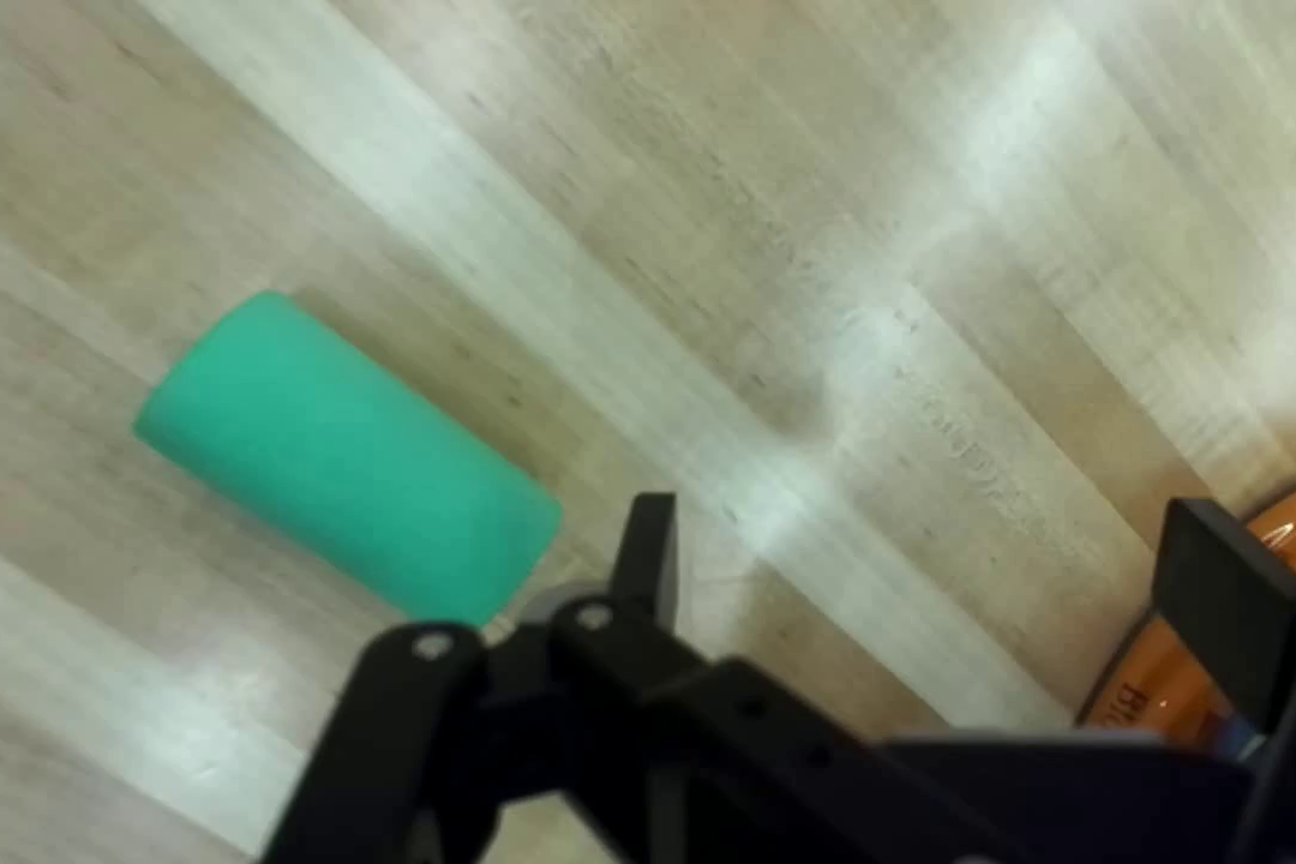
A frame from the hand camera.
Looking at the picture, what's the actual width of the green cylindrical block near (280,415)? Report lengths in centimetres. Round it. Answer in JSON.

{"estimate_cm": 4}

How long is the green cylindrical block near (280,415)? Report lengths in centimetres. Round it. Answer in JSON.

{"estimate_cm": 7}

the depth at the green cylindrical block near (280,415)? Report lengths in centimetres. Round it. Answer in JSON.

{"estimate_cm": 16}

